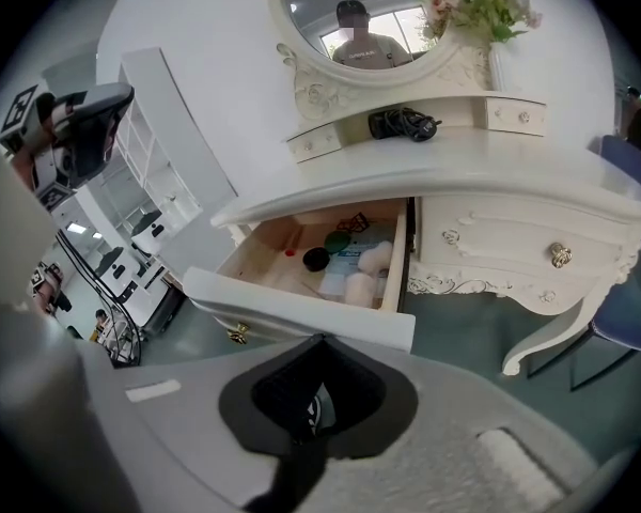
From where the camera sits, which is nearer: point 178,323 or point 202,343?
point 202,343

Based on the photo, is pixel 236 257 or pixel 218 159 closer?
pixel 236 257

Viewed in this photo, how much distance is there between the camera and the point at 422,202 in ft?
0.567

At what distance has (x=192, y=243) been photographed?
74.3 cm

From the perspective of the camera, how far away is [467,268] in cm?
19.6

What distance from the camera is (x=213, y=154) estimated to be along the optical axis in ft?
2.528

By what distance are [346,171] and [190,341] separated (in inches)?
75.23

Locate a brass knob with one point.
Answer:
(238,335)

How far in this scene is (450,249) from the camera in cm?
19.1

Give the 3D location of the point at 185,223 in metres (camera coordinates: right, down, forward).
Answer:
(-0.718, -0.175, 0.707)

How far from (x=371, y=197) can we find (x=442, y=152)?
0.399 ft

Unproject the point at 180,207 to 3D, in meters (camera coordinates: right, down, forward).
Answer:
(-1.152, -0.402, 1.057)

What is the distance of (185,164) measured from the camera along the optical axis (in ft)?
2.137

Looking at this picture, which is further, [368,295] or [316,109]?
[316,109]

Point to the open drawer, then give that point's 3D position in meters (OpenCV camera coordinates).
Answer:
(329, 254), at (0.017, -0.003, 0.307)

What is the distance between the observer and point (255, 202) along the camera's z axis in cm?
28.0

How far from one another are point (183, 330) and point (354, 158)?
2.199 metres

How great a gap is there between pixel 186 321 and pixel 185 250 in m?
1.381

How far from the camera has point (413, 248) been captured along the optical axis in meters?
0.239
